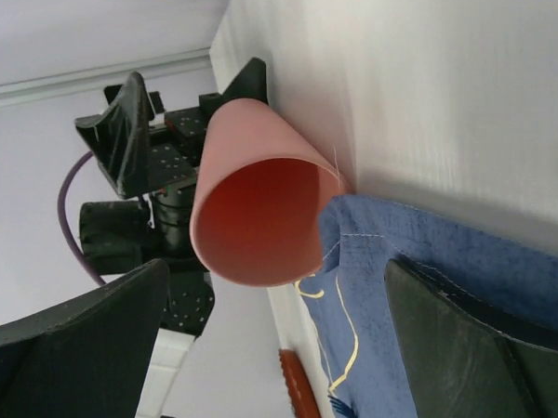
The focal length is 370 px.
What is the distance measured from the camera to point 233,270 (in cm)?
20.5

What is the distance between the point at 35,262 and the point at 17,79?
1.060 feet

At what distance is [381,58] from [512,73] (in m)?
0.056

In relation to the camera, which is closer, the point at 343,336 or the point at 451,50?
the point at 451,50

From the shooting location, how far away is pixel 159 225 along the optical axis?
35.9 centimetres

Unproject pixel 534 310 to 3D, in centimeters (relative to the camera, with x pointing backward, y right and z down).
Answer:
(-8.6, 6.2, 2.5)

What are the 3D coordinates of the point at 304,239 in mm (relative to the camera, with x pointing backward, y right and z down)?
(-224, 16, 19)

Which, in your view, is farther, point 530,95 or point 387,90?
point 387,90

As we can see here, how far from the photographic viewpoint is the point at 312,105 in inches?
8.30

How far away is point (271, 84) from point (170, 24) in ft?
0.707

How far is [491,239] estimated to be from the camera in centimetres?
9.3

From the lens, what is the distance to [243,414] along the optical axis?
86.9cm

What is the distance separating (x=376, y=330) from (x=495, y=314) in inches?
4.52

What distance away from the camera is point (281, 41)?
23.4 centimetres

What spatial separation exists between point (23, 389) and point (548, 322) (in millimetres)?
111

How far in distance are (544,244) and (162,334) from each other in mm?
370

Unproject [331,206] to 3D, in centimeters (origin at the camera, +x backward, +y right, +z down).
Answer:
(-18.0, 2.6, -0.1)

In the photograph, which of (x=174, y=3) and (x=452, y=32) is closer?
(x=452, y=32)

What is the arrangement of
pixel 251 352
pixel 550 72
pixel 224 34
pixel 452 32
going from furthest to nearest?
pixel 251 352 → pixel 224 34 → pixel 452 32 → pixel 550 72

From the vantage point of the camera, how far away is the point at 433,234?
118 mm

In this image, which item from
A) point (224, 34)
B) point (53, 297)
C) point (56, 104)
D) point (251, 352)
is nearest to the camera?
point (224, 34)

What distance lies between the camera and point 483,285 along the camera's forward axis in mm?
101

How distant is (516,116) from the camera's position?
3.17 inches
